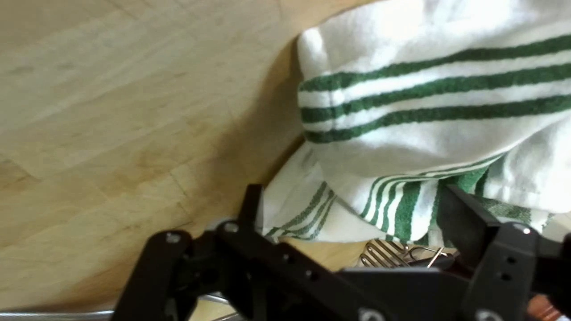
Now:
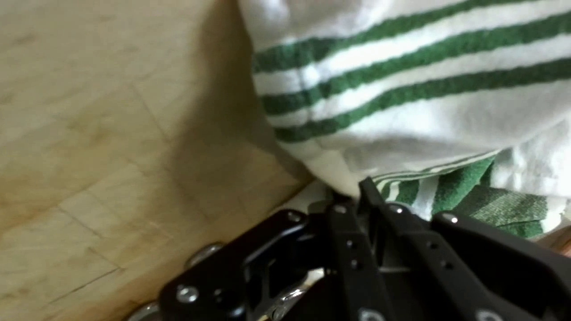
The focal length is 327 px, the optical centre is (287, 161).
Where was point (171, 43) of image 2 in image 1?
[251, 76]
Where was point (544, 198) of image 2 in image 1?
[528, 210]
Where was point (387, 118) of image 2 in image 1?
[387, 132]
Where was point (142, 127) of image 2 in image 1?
[225, 125]
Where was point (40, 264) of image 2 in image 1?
[149, 209]
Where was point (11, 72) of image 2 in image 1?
[169, 91]
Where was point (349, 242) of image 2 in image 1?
on the gripper
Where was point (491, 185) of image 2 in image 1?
[484, 196]
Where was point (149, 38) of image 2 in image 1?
[240, 73]
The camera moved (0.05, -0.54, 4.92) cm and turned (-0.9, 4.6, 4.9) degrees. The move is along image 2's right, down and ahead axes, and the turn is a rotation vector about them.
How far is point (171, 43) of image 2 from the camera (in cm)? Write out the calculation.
Match in image 1: (251, 76)
Lens distortion: small
With the camera's turn undone = (251, 76) rotated by (0.9, -4.6, -4.9) degrees = (216, 74)
Shift in x = 216 - 171 = 45 px
Pixels from centre = 216 - 287 = -71 px
Depth = (focal length * move right - pixels from centre * move ahead) / shift = (327 * 0.05 - (-71) * 4.92) / 45 = (16.35 - (-349.32)) / 45 = 365.67 / 45 = 8.1 cm
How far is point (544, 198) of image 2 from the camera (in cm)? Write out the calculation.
Match in image 1: (528, 210)
Lens distortion: small
With the camera's turn undone = (528, 210) rotated by (0.9, -4.6, -4.9) degrees = (492, 184)
Shift in x = 492 - 544 = -52 px
Pixels from centre = 492 - 287 = 205 px
Depth = (focal length * move right - pixels from centre * move ahead) / shift = (327 * 0.05 - 205 * 4.92) / (-52) = (16.35 - 1008.6) / (-52) = -992.25 / (-52) = 19.1 cm
